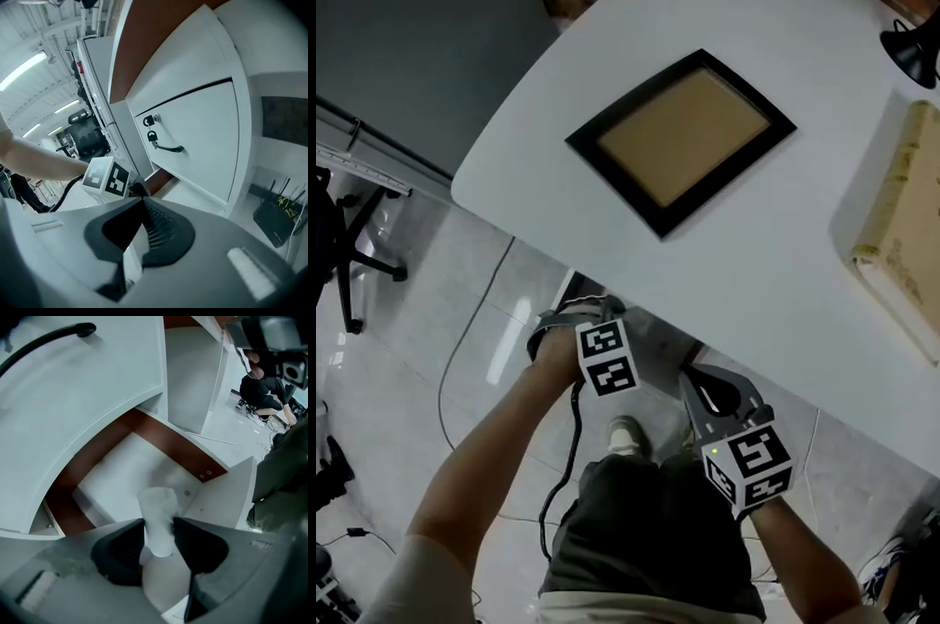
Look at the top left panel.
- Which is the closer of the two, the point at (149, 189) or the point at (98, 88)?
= point at (149, 189)
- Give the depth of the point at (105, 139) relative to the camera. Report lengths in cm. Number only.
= 128.6
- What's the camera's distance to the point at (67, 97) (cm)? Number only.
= 239.1
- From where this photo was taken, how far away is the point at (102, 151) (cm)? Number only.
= 123.8
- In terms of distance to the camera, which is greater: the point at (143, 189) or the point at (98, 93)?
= point at (98, 93)
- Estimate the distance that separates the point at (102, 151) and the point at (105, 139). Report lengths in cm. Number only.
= 19.8
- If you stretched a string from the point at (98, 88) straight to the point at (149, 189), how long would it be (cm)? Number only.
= 74.0
